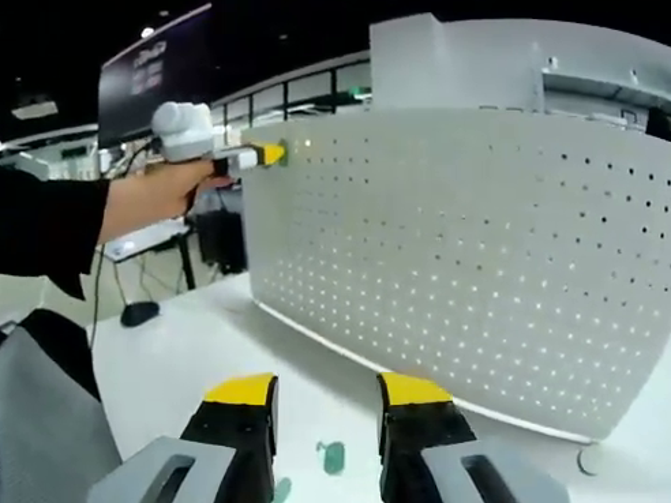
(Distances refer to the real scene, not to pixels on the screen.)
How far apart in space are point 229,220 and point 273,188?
7.388 ft

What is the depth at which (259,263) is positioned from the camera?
56.2 cm

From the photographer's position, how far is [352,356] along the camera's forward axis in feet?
1.482

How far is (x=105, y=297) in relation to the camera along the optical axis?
208.5 centimetres

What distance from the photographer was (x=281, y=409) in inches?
13.47

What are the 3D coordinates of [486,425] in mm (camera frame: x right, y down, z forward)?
(199, 231, 290)

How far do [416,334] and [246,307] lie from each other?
385 mm

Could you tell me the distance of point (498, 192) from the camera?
9.96 inches

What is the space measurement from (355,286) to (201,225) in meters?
2.574

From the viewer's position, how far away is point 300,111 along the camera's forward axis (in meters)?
4.299

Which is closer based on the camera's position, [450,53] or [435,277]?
[435,277]

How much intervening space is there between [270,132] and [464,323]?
410 mm

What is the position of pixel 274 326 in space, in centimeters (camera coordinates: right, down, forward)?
(-11.6, 14.6, 53.7)

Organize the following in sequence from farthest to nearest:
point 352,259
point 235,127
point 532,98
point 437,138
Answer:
point 235,127 > point 532,98 > point 352,259 > point 437,138

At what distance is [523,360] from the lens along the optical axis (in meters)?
0.268

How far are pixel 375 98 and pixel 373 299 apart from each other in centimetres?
283.4

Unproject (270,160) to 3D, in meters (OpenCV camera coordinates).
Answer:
(-0.091, -0.129, 0.386)

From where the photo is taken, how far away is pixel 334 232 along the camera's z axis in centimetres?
41.1

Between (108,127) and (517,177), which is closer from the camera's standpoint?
(517,177)

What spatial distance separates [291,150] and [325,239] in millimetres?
148

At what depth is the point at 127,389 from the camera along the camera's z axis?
323mm

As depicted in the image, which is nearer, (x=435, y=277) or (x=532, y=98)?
(x=435, y=277)

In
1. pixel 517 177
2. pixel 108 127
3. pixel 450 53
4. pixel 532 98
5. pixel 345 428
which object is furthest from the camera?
pixel 450 53
